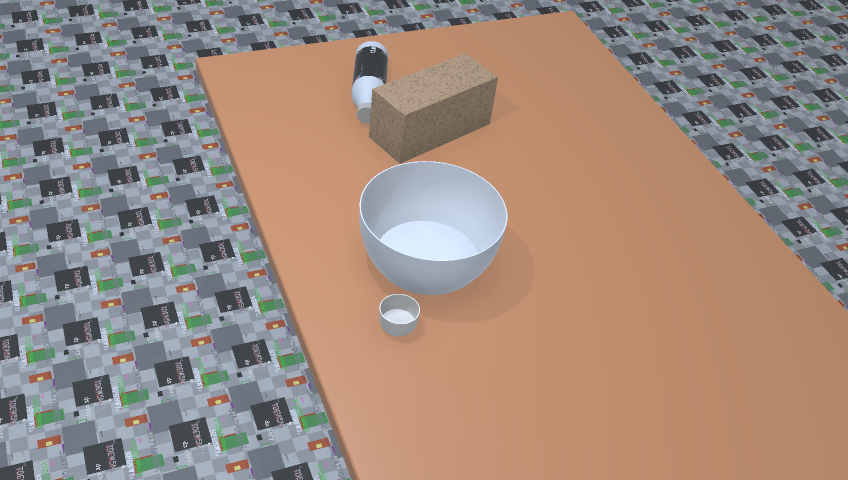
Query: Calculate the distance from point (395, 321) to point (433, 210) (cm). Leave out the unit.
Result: 20.4
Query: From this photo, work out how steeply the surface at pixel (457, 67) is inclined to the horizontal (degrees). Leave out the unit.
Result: 0
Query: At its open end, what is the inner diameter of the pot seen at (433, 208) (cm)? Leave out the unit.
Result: 18.7
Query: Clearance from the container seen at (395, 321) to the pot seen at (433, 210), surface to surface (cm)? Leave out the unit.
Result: 1.6
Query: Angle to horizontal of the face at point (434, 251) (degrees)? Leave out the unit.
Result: 0
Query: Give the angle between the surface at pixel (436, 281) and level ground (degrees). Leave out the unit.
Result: 77
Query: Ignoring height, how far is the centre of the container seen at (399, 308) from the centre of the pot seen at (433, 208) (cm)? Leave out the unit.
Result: 12.6
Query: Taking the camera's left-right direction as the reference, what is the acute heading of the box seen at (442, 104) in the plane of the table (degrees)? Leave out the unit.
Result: 40
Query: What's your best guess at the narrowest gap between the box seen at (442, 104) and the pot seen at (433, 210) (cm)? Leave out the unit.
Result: 10.2
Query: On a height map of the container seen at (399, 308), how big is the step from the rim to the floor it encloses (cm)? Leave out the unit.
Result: 2.4
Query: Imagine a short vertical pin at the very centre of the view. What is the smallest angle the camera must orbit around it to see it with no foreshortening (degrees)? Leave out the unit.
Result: 43
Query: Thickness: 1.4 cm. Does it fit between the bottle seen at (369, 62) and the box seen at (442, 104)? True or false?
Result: False
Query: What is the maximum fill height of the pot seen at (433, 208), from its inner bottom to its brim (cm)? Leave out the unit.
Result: 8.6
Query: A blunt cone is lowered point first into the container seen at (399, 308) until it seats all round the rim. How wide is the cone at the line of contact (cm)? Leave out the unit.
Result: 4.8
